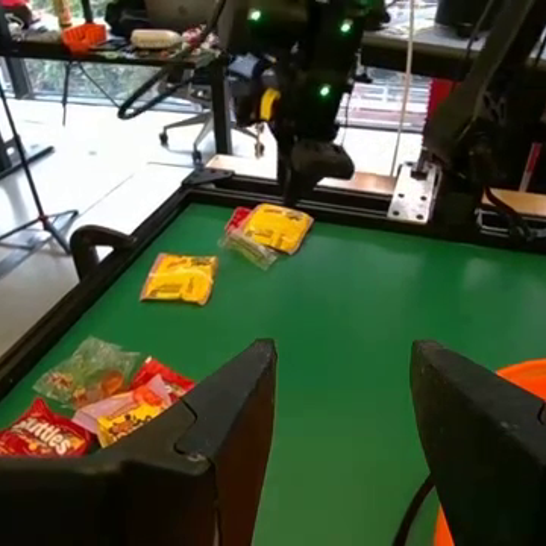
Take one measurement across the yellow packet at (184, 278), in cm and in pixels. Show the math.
Physical size ~ 7.2 cm
Opposite edges: (149, 275), (212, 281)
Size in the image = sqrt((212 - 149)**2 + (281 - 275)**2) = 63 px
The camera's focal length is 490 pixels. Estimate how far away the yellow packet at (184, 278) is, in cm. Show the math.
Depth = focal length * physical size / size in the image = 490 * 7.2 / 63 = 56.0 cm
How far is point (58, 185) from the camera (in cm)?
267.9
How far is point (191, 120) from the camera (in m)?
3.204
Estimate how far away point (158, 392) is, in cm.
38.8
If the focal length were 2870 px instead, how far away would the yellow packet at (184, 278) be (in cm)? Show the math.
Depth = focal length * physical size / size in the image = 2870 * 7.2 / 63 = 328.0 cm
